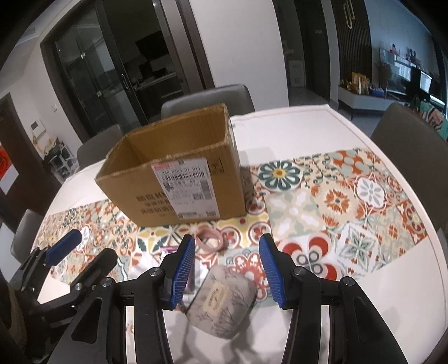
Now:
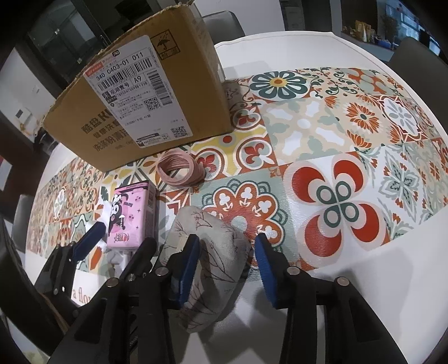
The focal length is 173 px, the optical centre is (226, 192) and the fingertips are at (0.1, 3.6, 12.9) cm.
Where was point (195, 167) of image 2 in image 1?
[224, 241]
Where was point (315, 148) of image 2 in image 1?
[299, 229]
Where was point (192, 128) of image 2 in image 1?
[220, 213]
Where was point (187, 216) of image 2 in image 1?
[218, 271]
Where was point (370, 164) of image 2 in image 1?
[335, 238]
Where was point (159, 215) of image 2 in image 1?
[195, 268]
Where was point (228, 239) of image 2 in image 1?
[246, 284]
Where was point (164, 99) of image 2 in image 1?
[207, 195]
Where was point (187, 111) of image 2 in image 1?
[220, 203]
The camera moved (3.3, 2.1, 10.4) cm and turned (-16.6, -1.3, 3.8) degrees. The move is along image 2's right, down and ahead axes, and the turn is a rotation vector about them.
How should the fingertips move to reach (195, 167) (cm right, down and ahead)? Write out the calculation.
In image 1: (224, 241)
Lens distortion: small
Without the rotation = (224, 241) rotated by (16.6, 1.3, -3.8) degrees = (229, 190)
Shift in x = 229 - 195 = 34 px
Pixels from centre = 229 - 226 = 3 px
Depth = (focal length × move right - pixels from centre × move ahead) / shift = (173 × 3.3 - 3 × 10.4) / 34 = (570.9 - 31.2) / 34 = 539.7 / 34 = 15.9 cm
Right of the camera = (x - centre x) × depth / focal length = (195 - 226) × 15.9 / 173 = -2.8 cm
Down from the camera = (y - centre y) × depth / focal length = (167 - 192) × 15.9 / 173 = -2.3 cm
Offset = (right, down, depth) - fingertips = (-2.8, -2.3, 15.9) - (0.1, 3.6, 12.9) = (-2.9, -5.9, 3.0) cm
If I closed now, would that point be between the fingertips? no
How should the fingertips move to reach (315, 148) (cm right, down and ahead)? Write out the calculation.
In image 1: (299, 229)
Lens distortion: too large to triangulate
Estimated depth ≈ 15.3 cm
Right of the camera ≈ 9.0 cm
Down from the camera ≈ -4.5 cm
Offset = (right, down, depth) - fingertips = (9.0, -4.5, 15.3) - (0.1, 3.6, 12.9) = (8.9, -8.1, 2.4) cm
If I closed now, would that point be between the fingertips? no
